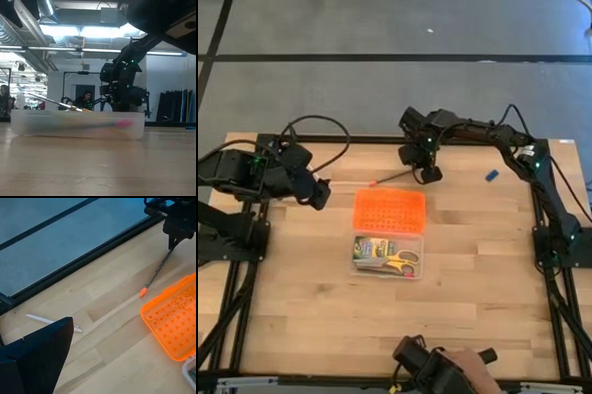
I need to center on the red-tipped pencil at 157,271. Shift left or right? Right
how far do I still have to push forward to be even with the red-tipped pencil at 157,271 35.1 cm
